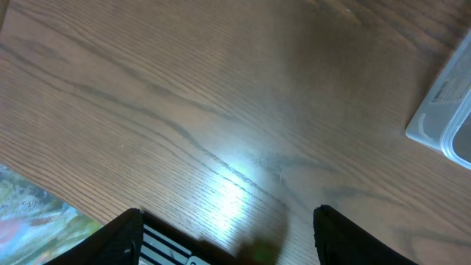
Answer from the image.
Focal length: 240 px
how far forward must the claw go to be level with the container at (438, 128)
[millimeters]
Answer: 140 mm
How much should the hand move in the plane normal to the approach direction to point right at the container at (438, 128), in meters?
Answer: right by 0.198 m, down by 0.026 m
